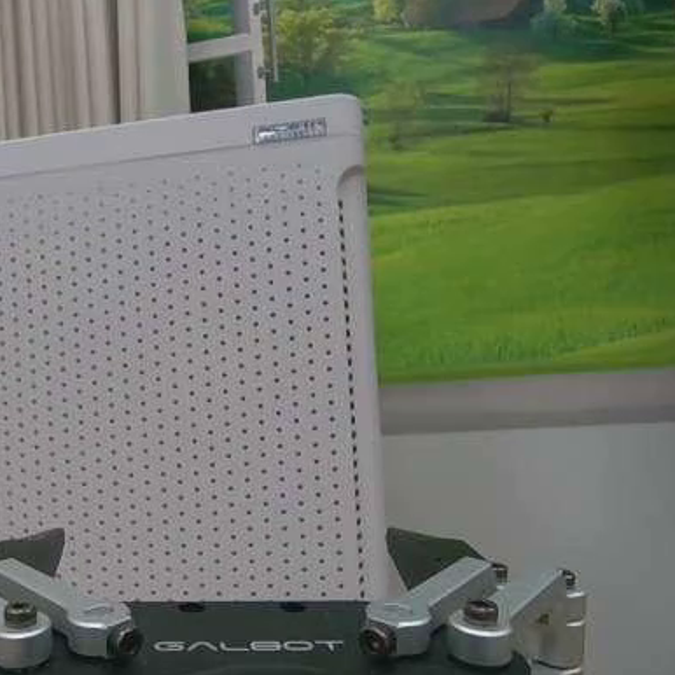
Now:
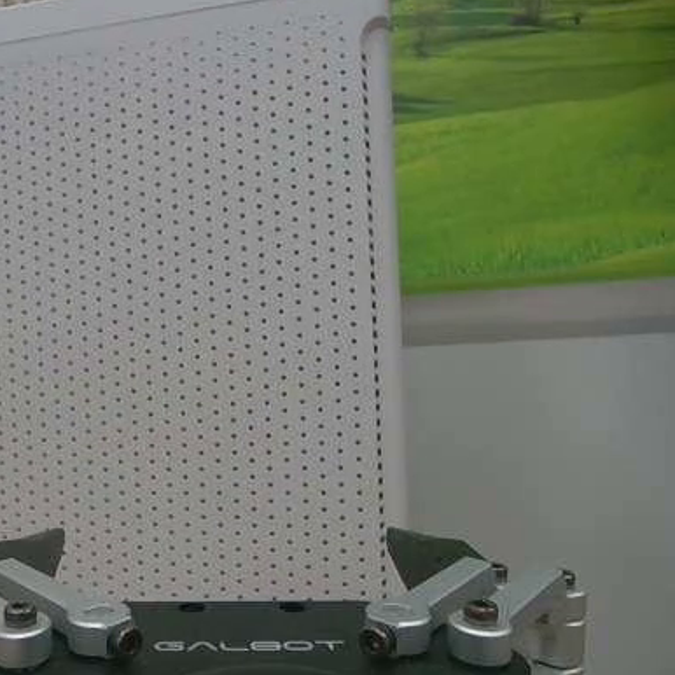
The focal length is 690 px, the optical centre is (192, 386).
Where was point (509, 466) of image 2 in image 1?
[491, 553]
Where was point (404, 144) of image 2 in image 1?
[381, 235]
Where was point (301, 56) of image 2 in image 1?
[279, 202]
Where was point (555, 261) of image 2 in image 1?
[531, 352]
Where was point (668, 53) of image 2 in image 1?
[635, 152]
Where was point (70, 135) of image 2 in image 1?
[52, 272]
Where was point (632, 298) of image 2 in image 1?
[607, 388]
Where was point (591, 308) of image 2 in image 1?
[568, 398]
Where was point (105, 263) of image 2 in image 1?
[88, 401]
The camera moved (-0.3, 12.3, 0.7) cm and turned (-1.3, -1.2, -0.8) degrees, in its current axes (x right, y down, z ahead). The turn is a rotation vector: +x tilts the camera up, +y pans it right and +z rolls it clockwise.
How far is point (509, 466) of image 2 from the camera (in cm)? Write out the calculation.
In image 1: (491, 553)
Lens distortion: small
Without the rotation = (491, 553) rotated by (1.3, 1.2, 0.8) degrees = (504, 542)
Parallax in y = 542 − 466 = 76 px
Pixels from centre = 542 − 386 = 156 px
Depth = (focal length × move down − pixels from centre × move ahead) ÷ parallax = (690 × 12.3 − 156 × 0.7) ÷ 76 = (8487 − 109.2) ÷ 76 = 8377.8 ÷ 76 = 110.2 cm
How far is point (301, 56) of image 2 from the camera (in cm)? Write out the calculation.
In image 1: (279, 202)
Lens distortion: small
Without the rotation = (279, 202) rotated by (1.3, 1.2, 0.8) degrees = (297, 186)
Parallax in y = 186 − 56 = 130 px
Pixels from centre = 186 − 386 = -200 px
Depth = (focal length × move down − pixels from centre × move ahead) ÷ parallax = (690 × 12.3 − (-200) × 0.7) ÷ 130 = (8487 − (-140)) ÷ 130 = 8627 ÷ 130 = 66.4 cm
